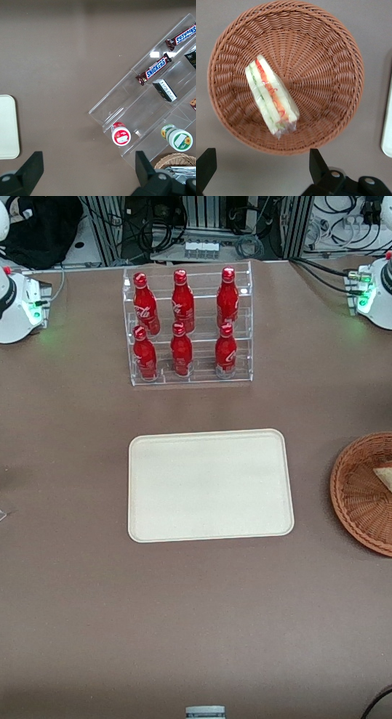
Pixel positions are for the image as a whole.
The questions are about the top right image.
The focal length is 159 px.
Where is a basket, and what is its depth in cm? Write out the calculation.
Pixel: (328, 53)
Edges: (231, 132), (340, 22)
Span in pixels = sqrt((340 - 231)^2 + (132 - 22)^2) = 155 px
Physical span ≈ 28.8 cm
Depth = focal length * physical span / span in pixels = 159 * 28.8 / 155 = 29.5 cm
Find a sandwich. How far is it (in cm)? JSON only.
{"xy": [271, 98], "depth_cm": 25.8}
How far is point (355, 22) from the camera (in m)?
0.311
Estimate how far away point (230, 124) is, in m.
0.328
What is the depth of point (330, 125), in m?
0.329
